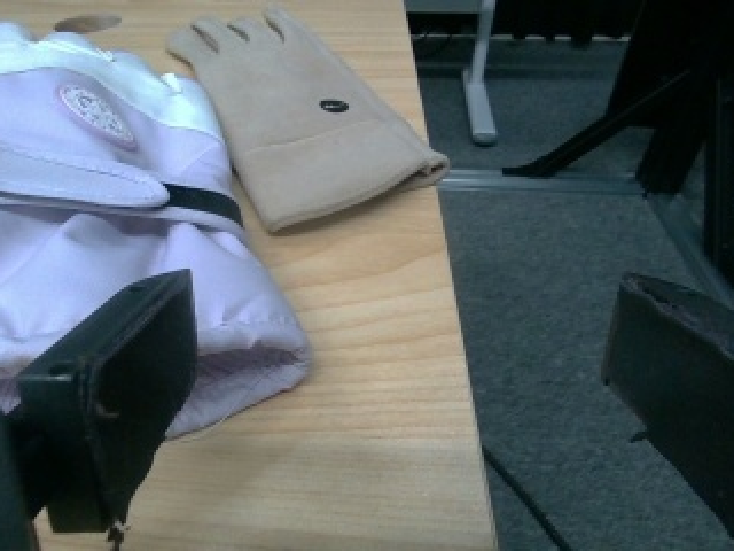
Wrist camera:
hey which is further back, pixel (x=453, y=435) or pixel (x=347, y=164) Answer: The more distant is pixel (x=347, y=164).
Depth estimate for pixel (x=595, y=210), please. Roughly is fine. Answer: Roughly 1.24 m.
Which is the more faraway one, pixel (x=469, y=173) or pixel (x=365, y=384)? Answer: Pixel (x=469, y=173) is further away.
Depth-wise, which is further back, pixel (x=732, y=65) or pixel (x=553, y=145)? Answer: The more distant is pixel (x=553, y=145).
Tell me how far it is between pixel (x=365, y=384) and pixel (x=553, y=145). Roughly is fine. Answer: I get 1.46 m.
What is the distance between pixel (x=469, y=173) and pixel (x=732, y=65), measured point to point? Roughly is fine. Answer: ~0.57 m
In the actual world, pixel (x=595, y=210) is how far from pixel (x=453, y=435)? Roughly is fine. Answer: It comes to 1.25 m.
